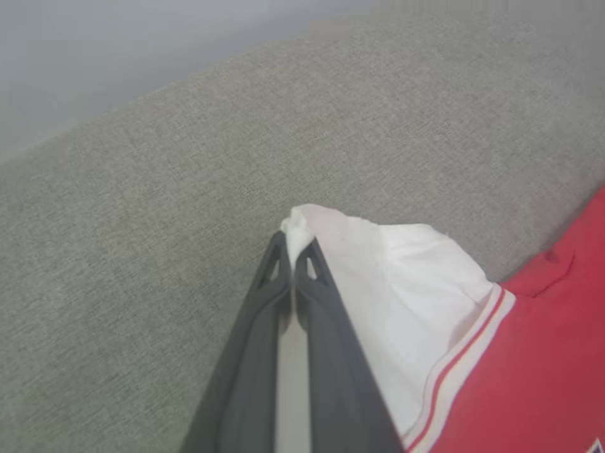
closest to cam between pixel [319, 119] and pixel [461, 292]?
Pixel [461, 292]
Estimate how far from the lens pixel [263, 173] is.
0.197 m
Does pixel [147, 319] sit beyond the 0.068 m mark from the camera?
Yep
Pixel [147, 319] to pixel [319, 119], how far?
0.164 m
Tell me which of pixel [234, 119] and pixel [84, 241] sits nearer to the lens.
Pixel [84, 241]
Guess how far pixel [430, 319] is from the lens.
0.167 m
